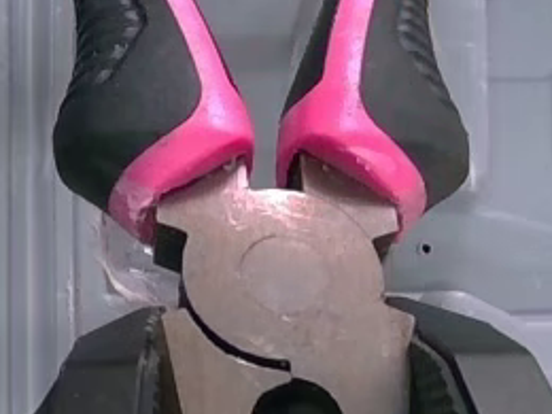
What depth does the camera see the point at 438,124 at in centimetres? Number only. 9.9
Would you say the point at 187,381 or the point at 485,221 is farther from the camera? point at 485,221
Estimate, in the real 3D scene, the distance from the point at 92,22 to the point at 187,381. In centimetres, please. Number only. 4.5
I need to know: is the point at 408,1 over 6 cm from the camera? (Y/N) Y.
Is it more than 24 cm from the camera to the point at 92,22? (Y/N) N.
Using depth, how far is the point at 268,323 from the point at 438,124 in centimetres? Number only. 3.2
